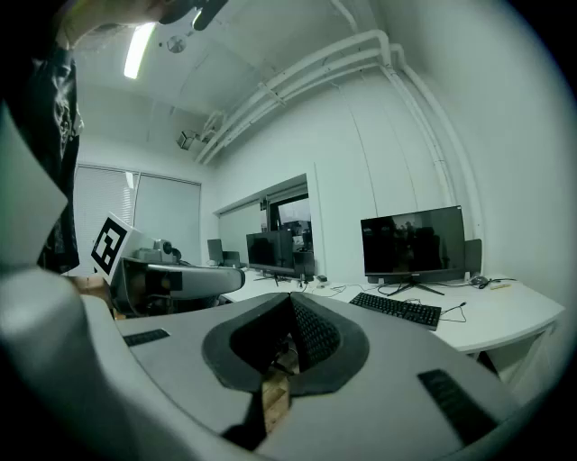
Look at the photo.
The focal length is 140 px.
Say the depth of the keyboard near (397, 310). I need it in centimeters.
46 cm
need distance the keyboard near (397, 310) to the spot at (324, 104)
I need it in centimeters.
192 cm
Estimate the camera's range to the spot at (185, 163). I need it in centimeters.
225 cm
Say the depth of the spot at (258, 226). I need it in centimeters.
201 cm
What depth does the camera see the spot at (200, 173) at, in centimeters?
250 cm
